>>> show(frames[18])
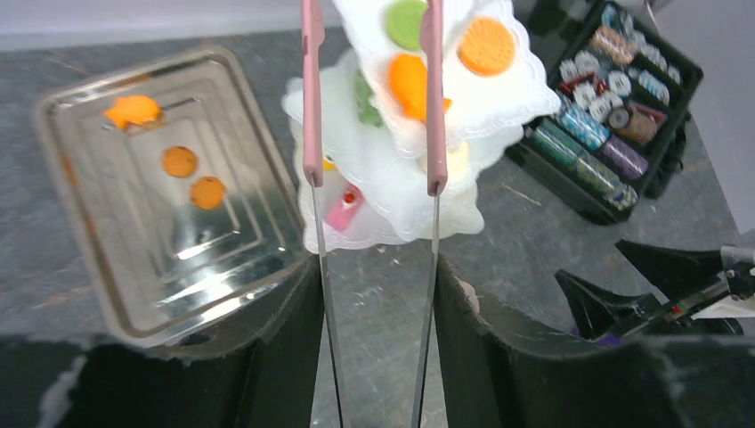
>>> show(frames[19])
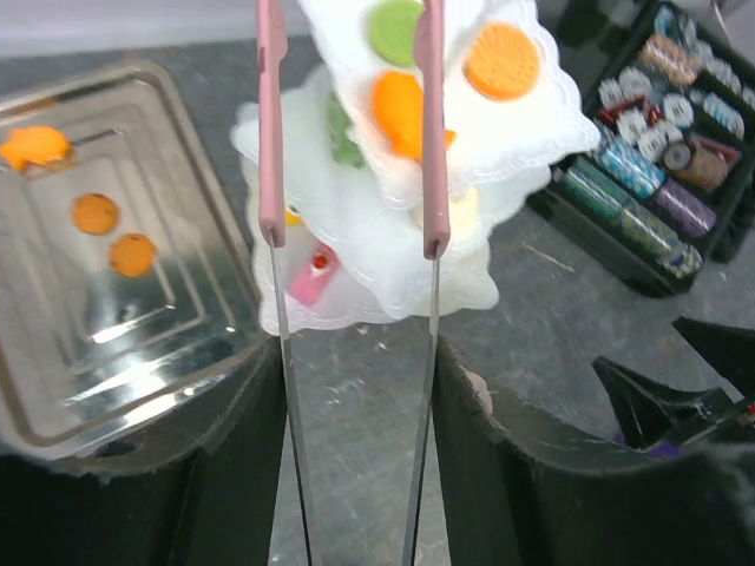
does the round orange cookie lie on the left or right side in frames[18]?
left
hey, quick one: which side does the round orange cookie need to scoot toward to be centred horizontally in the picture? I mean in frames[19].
right
